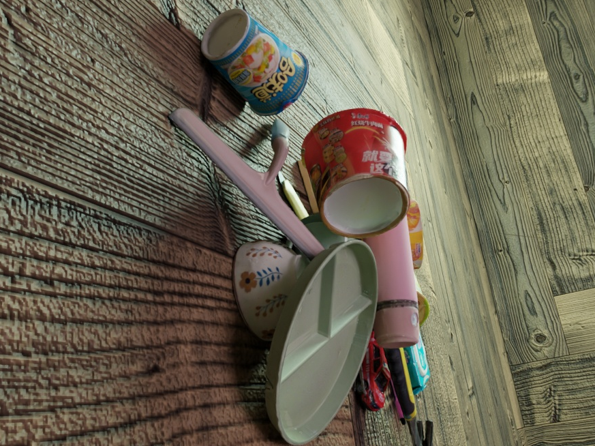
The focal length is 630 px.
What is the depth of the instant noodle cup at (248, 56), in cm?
75.7
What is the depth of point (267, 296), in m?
0.66
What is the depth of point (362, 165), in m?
0.71
